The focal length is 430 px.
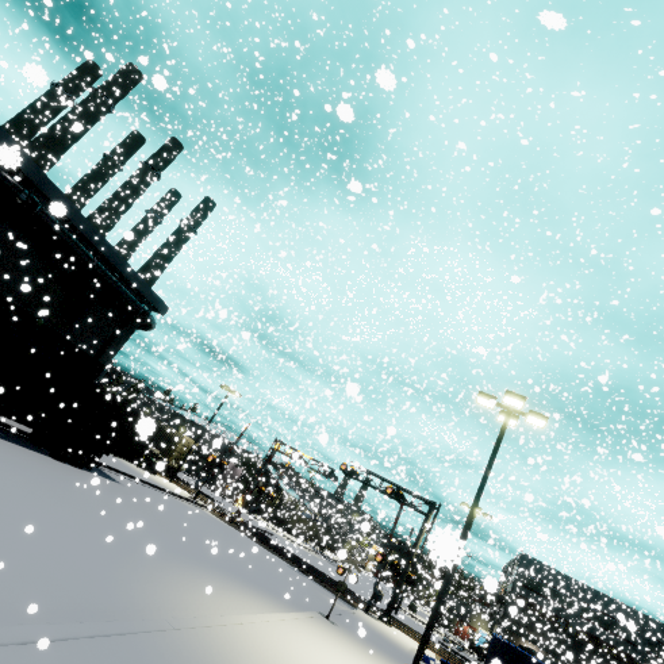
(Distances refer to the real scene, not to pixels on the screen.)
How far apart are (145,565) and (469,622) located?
7395cm

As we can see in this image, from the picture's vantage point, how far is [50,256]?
24337 mm

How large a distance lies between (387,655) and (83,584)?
15.5 metres

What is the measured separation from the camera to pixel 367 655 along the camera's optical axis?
54.6 feet

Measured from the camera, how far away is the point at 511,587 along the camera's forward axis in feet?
207

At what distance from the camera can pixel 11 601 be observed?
6881 millimetres

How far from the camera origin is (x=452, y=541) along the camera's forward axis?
3.59 ft

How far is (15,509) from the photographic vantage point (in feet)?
36.0

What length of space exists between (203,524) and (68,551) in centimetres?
1918

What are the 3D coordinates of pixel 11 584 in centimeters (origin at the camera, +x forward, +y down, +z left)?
(735, 432, 545)

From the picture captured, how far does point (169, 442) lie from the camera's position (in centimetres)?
4210

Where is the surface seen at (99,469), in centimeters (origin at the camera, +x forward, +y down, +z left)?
(2478, 795, 1333)

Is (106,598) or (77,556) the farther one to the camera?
(77,556)

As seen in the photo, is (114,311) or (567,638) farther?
(567,638)

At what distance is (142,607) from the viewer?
9.56m

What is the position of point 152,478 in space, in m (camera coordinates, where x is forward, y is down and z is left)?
(33.89, 11.52, 14.10)

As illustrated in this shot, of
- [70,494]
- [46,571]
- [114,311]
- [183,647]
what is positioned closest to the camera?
[183,647]

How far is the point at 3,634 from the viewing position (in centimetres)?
540

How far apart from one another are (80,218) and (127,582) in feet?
66.5

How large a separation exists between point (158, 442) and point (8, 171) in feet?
92.3

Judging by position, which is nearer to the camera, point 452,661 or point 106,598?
point 106,598

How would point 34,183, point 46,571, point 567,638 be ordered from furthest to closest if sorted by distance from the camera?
point 567,638
point 34,183
point 46,571

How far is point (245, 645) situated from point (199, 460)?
231ft
